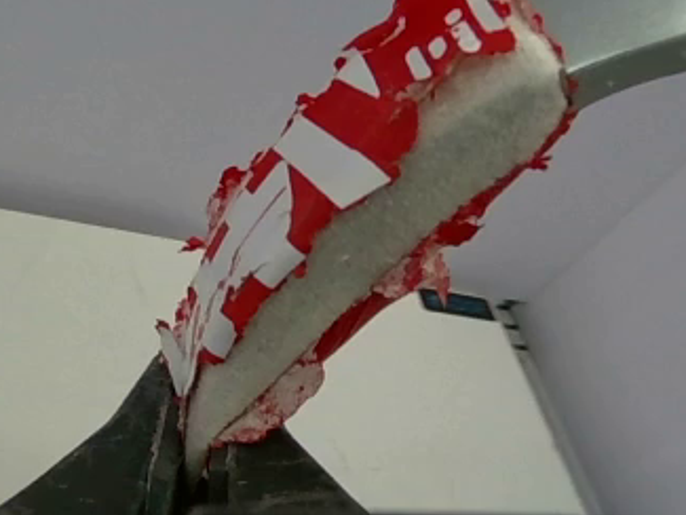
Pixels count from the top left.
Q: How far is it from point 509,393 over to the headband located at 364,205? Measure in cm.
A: 84.0 centimetres
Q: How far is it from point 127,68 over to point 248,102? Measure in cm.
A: 10.5 centimetres
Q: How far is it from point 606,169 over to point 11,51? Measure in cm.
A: 58.8 centimetres
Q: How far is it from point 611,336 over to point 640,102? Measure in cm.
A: 26.4 centimetres
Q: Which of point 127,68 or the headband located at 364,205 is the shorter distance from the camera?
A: The headband located at 364,205
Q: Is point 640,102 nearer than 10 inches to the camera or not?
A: No
